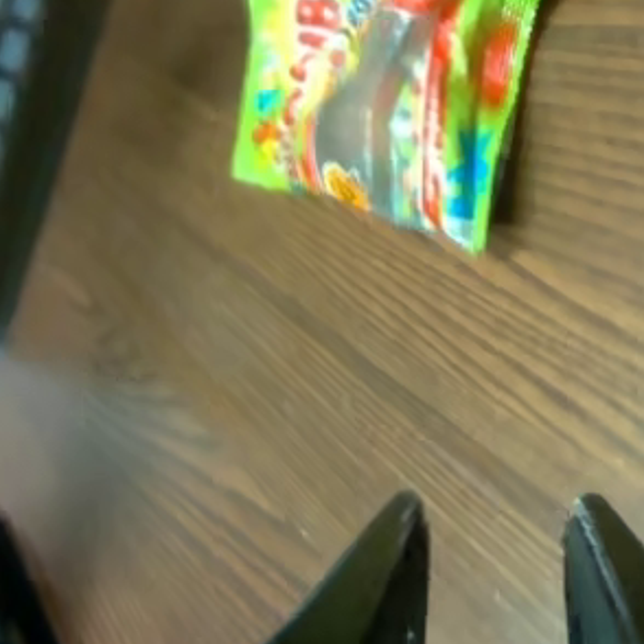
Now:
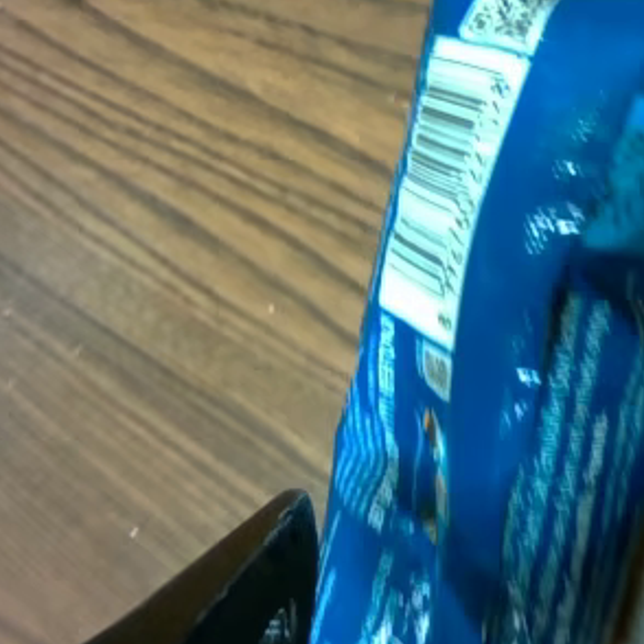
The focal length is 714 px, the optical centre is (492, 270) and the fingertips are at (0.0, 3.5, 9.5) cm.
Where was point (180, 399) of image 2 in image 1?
[541, 507]
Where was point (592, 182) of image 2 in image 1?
out of view
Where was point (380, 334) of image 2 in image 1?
out of view
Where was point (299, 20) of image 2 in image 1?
out of view
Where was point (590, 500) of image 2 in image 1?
out of view
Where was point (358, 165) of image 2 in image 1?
out of view
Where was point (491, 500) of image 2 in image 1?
out of view
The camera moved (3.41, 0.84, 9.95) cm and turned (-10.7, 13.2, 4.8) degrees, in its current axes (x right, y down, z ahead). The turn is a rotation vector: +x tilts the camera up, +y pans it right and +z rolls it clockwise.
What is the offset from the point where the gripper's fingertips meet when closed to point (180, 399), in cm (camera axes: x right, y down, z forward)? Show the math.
In image 1: (541, 507)
Lens distortion: small
Corrected for the turn = (541, 507) rotated by (10.7, -13.2, -4.8) degrees = (390, 369)
Shift in x = 390 − 180 = 210 px
Pixels from centre = 390 − 492 = -102 px
Depth = (focal length × move right − pixels from centre × move ahead) / shift = (714 × 3.41 − (-102) × 9.95) / 210 = (2434.74 − (-1014.9)) / 210 = 3449.64 / 210 = 16.4 cm
Right of the camera = (x − centre x) × depth / focal length = (180 − 492) × 16.4 / 714 = -7.2 cm
Down from the camera = (y − centre y) × depth / focal length = (399 − 270) × 16.4 / 714 = 3.0 cm
Offset = (right, down, depth) − fingertips = (-7.2, 3.0, 16.4) − (0.0, 3.5, 9.5) = (-7.2, -0.5, 6.9) cm
Is that point where the fingertips would close? no
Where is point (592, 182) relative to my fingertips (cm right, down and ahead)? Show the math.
In image 1: out of view, so can't triangulate
Depth ≈ 8.1 cm
Right of the camera = (x − centre x) × depth / focal length = (592 − 492) × 8.1 / 714 = 1.1 cm
Down from the camera = (y − centre y) × depth / focal length = (182 − 270) × 8.1 / 714 = -1.0 cm
Offset = (right, down, depth) − fingertips = (1.1, -1.0, 8.1) − (0.0, 3.5, 9.5) = (1.1, -4.5, -1.4) cm
Is that point where the fingertips would close? no
